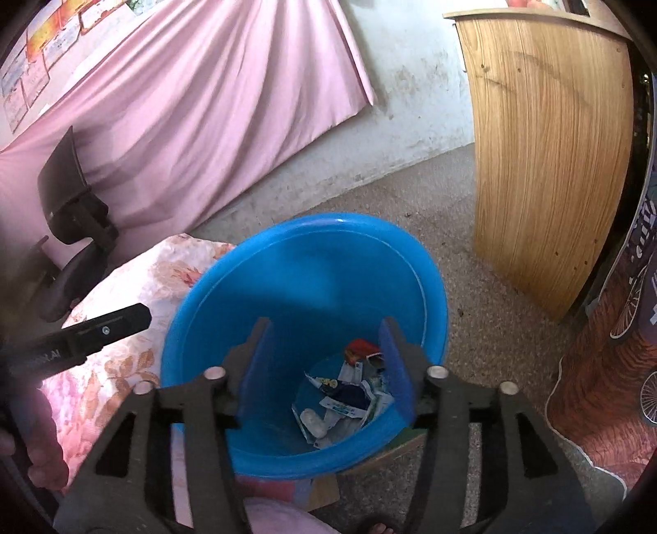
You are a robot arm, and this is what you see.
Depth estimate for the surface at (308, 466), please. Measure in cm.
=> 10.8 cm
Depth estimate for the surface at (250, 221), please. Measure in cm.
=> 117.0 cm
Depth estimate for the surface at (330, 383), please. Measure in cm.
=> 37.4 cm
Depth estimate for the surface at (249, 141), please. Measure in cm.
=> 89.7 cm
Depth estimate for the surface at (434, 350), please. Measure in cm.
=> 13.4 cm
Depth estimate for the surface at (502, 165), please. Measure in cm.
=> 43.9 cm
